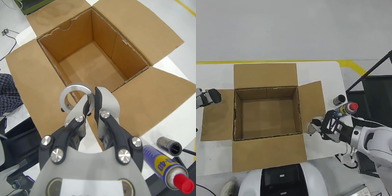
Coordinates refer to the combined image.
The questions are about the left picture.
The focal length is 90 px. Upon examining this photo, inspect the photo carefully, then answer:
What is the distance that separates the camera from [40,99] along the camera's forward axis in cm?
23.3

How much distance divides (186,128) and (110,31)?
0.501 meters

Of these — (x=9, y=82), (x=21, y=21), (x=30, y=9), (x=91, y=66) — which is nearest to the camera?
(x=91, y=66)

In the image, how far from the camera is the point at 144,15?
0.828ft

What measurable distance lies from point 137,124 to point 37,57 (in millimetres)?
330

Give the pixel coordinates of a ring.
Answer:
(62, 98)

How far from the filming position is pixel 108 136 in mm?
81

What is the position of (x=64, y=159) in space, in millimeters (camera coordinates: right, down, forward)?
(-22, 40, 56)

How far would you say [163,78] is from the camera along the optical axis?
0.672ft

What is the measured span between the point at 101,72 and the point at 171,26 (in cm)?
167.9

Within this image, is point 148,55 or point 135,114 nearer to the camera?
point 135,114

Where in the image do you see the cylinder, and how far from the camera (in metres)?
(168,146), 0.302 metres

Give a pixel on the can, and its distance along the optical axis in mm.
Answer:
[162,167], 232 mm

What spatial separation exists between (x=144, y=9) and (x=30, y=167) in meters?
1.036

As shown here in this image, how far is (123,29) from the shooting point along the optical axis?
0.857ft

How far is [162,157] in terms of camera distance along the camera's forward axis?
0.844ft

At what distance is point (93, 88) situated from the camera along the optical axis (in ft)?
1.320

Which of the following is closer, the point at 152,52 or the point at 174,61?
the point at 152,52

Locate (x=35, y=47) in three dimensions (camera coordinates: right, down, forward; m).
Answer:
(-0.203, -0.163, 0.266)

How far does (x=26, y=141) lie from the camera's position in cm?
60.2
